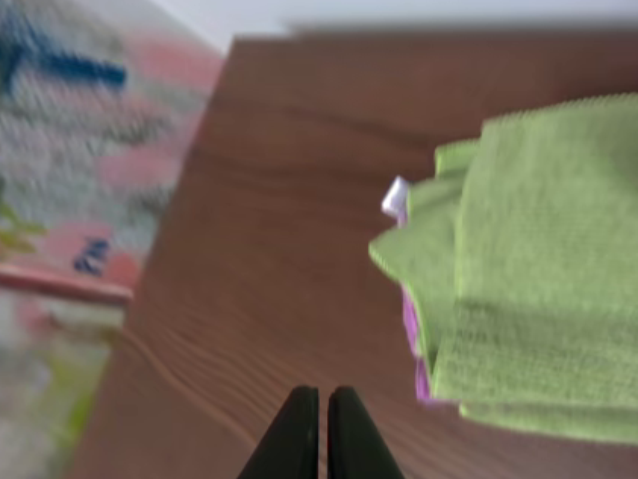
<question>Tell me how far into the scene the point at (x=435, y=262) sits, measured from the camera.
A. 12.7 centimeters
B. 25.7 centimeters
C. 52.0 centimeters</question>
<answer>B.</answer>
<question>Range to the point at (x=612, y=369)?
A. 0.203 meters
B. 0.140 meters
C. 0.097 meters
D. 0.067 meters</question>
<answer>A.</answer>
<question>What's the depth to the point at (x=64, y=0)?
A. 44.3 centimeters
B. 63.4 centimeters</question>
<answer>B.</answer>
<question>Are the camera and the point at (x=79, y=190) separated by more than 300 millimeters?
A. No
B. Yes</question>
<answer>B.</answer>
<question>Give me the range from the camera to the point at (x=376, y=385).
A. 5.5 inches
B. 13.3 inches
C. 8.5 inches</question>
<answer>B.</answer>
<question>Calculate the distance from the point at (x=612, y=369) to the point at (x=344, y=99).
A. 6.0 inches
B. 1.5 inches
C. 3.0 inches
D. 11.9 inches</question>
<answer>D.</answer>
